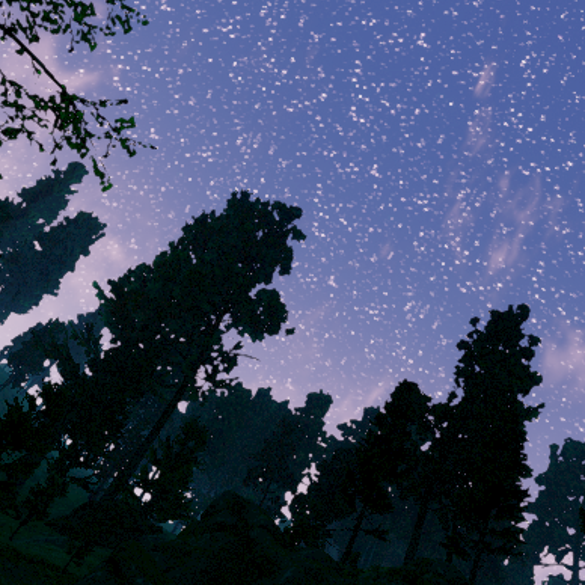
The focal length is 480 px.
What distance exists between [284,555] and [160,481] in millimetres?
24066

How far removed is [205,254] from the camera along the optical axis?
75.9 meters

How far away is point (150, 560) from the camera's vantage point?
19.3 meters

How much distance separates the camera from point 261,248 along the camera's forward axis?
253 ft

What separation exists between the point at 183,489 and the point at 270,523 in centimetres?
2353

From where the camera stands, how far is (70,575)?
1207 inches

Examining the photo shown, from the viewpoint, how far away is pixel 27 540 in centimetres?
4364

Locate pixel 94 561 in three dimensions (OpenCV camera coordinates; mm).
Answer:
(-18226, 24518, 41160)

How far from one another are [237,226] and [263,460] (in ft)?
123

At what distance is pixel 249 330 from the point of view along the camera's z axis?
74.4 m

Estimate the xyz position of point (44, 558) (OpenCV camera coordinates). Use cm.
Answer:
(-1764, 1881, 3161)

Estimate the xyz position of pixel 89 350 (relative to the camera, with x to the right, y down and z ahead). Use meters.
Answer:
(-33.68, 9.66, 75.76)

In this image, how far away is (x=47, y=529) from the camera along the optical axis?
173ft

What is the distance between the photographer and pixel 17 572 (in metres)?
27.0

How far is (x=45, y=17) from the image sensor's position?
32.2ft
